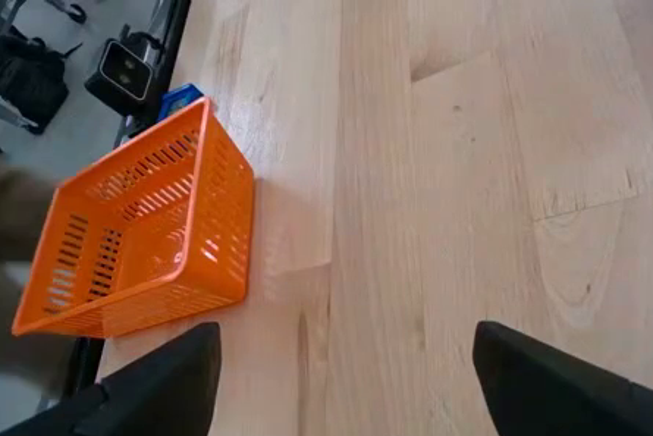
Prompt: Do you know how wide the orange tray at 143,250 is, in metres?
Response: 0.161 metres

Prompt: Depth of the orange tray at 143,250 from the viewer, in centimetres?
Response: 33.3 centimetres

